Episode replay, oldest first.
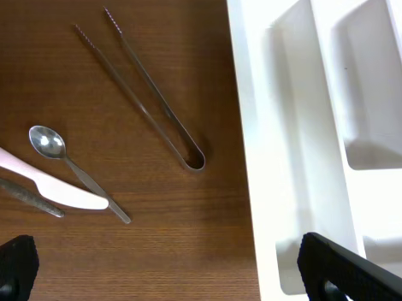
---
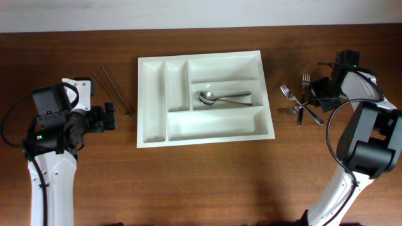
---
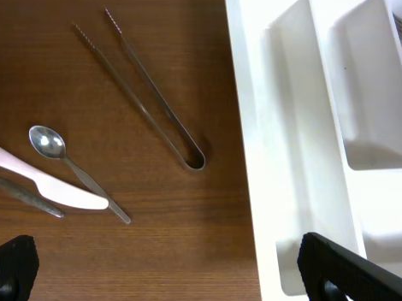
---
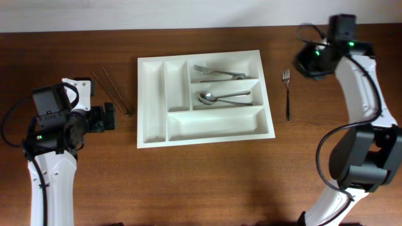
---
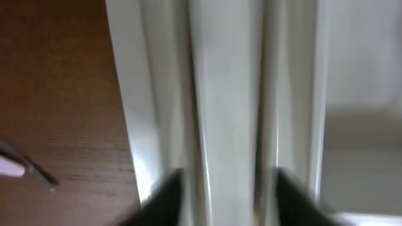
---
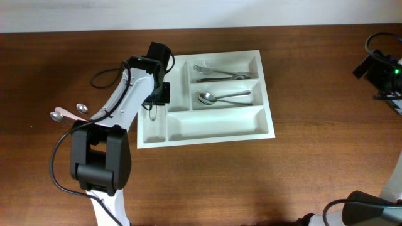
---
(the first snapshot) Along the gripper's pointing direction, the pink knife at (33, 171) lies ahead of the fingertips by 7.1 inches.
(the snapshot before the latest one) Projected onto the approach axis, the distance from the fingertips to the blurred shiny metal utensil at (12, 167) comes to 3.2 inches.
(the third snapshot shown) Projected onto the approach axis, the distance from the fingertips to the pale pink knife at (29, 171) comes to 7.1 inches.
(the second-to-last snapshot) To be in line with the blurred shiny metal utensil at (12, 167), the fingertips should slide 7.3 inches left.
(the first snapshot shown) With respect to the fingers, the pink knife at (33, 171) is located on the left.
